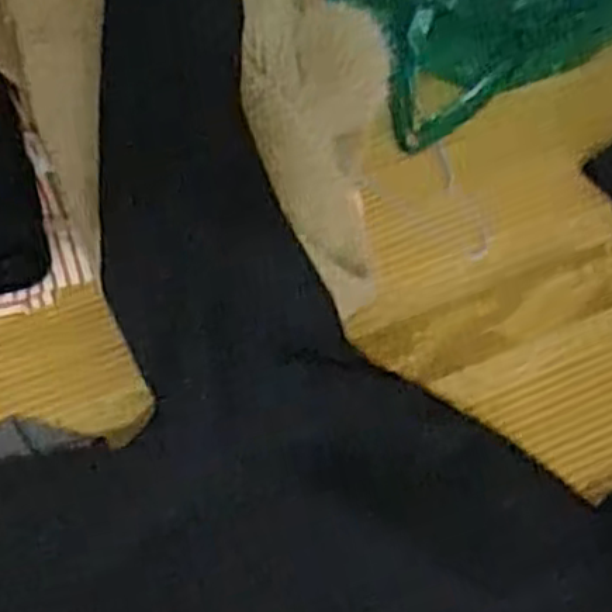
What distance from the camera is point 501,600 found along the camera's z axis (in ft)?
2.058

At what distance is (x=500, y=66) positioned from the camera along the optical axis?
2.897ft

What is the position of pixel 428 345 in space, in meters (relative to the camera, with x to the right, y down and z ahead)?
(0.103, 0.034, 0.770)

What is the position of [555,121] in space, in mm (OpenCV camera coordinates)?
(235, -171, 882)

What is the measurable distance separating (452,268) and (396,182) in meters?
0.093

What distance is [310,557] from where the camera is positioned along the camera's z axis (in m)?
0.630

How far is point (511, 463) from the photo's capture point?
65.7cm

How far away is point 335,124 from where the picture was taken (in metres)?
0.756

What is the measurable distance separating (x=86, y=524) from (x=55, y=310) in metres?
0.209

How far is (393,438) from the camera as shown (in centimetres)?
65.4

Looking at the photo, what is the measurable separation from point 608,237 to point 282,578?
431 mm

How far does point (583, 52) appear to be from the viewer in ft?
2.999

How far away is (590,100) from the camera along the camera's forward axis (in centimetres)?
89.8

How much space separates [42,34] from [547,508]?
589mm

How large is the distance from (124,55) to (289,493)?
1.329 ft

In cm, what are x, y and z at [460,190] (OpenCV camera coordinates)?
(14.0, -10.2, 84.3)

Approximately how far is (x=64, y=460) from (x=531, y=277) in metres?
0.418

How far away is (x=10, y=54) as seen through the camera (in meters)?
0.858
